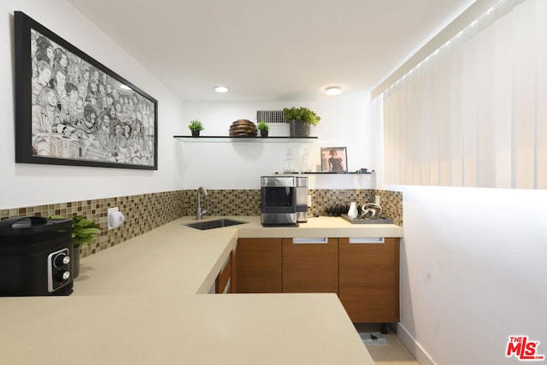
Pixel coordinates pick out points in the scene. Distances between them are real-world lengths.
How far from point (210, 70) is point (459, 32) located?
1.63 metres

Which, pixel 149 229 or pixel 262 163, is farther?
pixel 262 163

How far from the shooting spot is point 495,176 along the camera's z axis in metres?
1.11

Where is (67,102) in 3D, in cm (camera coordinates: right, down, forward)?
(-99, -38, 110)

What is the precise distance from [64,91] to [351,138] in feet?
7.85

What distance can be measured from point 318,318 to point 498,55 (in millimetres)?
1421

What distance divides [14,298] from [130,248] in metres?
0.73

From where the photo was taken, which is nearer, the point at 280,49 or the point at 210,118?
the point at 280,49

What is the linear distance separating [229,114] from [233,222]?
3.91 ft

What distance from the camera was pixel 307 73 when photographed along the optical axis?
74.7 inches

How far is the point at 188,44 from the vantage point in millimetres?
1482

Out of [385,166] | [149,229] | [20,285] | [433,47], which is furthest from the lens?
[385,166]

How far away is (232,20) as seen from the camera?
1266mm

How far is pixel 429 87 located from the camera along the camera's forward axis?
1562 mm

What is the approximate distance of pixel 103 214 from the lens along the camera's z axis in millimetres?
1351

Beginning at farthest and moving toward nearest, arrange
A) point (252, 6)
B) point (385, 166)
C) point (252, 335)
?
point (385, 166) → point (252, 6) → point (252, 335)

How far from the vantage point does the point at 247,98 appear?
2.47 m

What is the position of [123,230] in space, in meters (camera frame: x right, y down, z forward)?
(-0.99, 0.32, 1.53)

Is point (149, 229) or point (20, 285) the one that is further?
point (149, 229)

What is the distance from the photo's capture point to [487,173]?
1146 mm

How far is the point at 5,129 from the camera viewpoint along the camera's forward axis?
883 mm

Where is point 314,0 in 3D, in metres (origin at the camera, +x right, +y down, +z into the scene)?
(0.20, -0.88, 1.12)

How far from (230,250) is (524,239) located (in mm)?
1533
